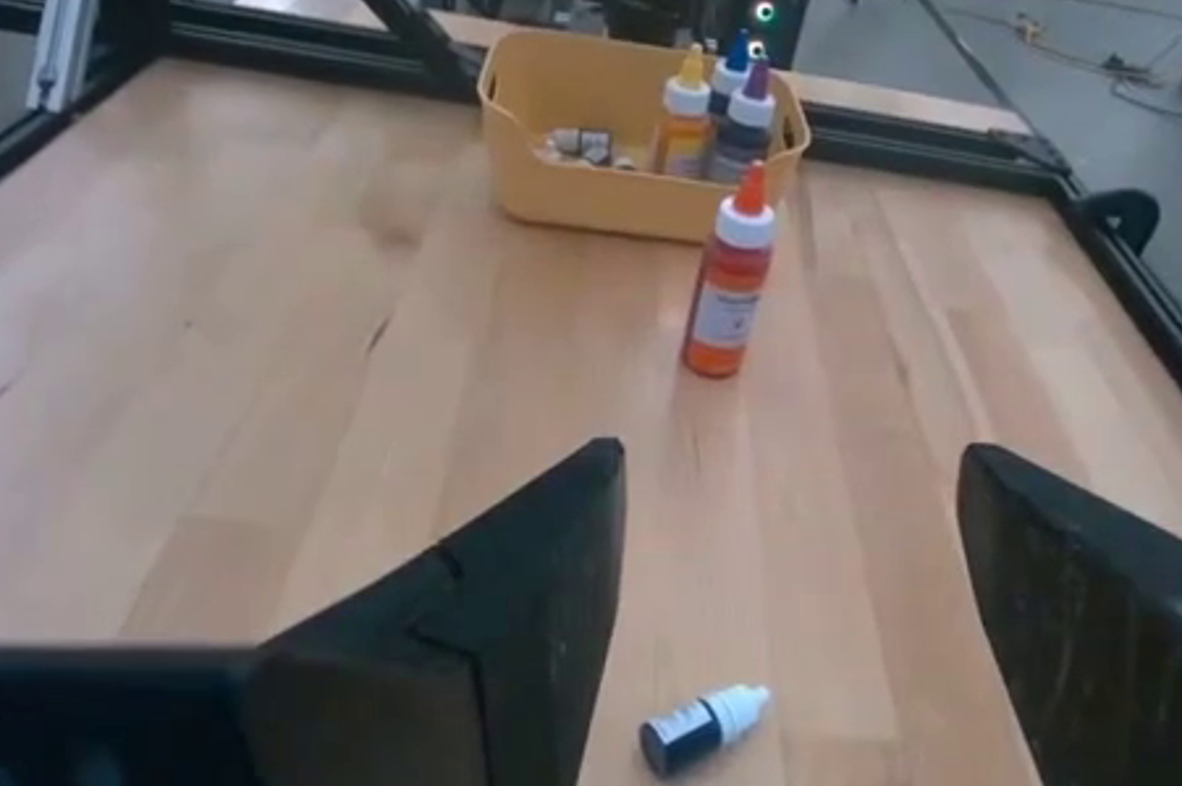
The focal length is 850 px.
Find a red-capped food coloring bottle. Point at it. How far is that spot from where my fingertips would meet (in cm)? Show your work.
Where the fingertips would meet: at (797, 492), depth ≈ 10.9 cm
Red-capped food coloring bottle: at (743, 239), depth ≈ 40.9 cm
Forward = object depth - fingertip depth = 40.9 - 10.9 = 30.0 cm
Right of the fingertips ≈ 0.3 cm
Down from the fingertips ≈ -7.1 cm
Straight-line distance = √(forward² + right² + down²) = √(30.0² + 0.3² + (-7.1)²) = 30.8 cm
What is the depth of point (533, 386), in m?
0.428
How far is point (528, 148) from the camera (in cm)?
49.7
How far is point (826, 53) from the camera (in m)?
3.504
